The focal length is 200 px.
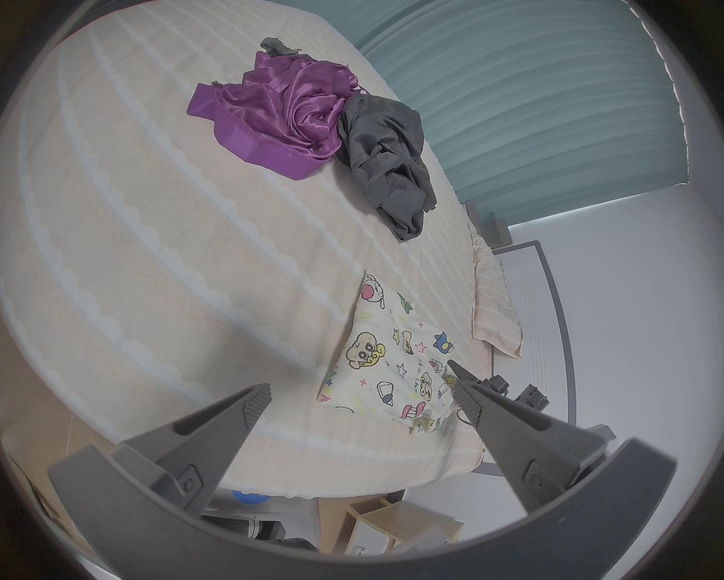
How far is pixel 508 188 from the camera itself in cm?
121.8

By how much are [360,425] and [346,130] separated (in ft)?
1.427

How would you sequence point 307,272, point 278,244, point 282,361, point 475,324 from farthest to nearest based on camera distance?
point 475,324, point 307,272, point 278,244, point 282,361

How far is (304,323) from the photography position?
21.3 centimetres

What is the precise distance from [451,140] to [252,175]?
1498 mm

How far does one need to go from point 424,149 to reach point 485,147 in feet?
2.248

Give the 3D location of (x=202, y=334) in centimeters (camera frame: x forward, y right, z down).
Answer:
(13.6, -13.5, 3.8)

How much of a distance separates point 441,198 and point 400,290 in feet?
2.075

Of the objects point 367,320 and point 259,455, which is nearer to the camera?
point 259,455

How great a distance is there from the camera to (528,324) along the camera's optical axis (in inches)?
35.06

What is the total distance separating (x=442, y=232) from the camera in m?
0.652

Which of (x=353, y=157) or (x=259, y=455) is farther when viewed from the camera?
(x=353, y=157)

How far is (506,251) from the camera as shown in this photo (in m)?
1.271

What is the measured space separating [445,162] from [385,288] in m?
1.485

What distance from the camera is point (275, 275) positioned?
0.198 m

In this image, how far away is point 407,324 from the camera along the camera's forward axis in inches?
11.75

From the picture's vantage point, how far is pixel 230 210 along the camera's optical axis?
171 millimetres

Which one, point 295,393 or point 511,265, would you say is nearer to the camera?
point 295,393

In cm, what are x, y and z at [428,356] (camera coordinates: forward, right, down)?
(33.8, 12.2, 12.1)

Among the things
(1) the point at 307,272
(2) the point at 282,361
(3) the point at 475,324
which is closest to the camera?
(2) the point at 282,361

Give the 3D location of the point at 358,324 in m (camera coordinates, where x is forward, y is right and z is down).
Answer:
(0.234, -0.003, 0.042)

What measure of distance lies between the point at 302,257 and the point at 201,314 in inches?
4.96

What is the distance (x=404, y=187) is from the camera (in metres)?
0.335
